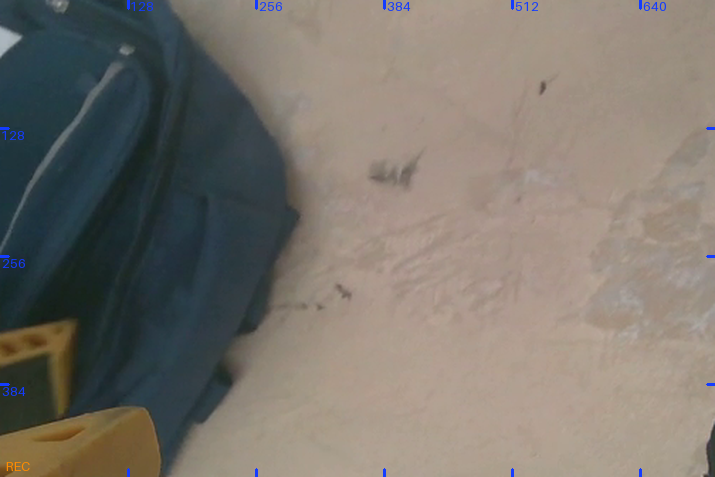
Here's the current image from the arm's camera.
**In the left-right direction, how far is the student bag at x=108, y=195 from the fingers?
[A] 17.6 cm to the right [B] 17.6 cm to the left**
[B]

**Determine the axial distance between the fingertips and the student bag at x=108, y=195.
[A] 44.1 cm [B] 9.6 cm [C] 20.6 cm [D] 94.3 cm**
[C]

